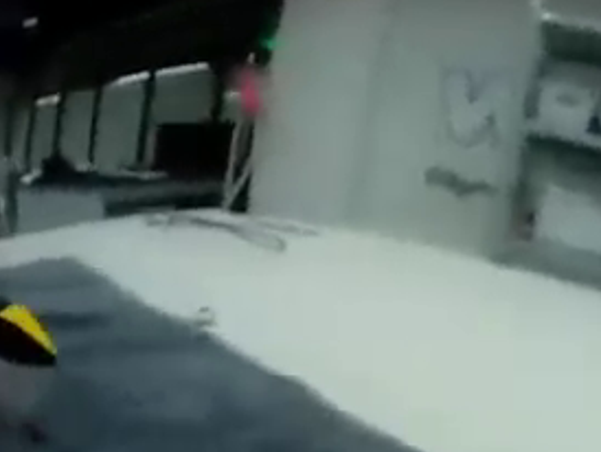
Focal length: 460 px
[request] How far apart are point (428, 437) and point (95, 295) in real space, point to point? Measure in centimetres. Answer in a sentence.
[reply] Point (95, 295) lies at a distance from point (428, 437) of about 40.1 centimetres.
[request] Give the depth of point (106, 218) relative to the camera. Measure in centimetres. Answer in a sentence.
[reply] The z-distance from the camera to point (106, 218) is 243.6 centimetres.
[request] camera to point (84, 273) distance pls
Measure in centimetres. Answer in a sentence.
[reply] The camera sees point (84, 273) at a depth of 58.9 centimetres.
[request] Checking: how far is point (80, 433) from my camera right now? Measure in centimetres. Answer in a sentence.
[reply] From the lens, point (80, 433) is about 24.2 centimetres away.
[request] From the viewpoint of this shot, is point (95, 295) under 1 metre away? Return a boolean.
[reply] true
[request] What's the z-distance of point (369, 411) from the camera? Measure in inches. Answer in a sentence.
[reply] The estimated depth of point (369, 411) from the camera is 11.9 inches.
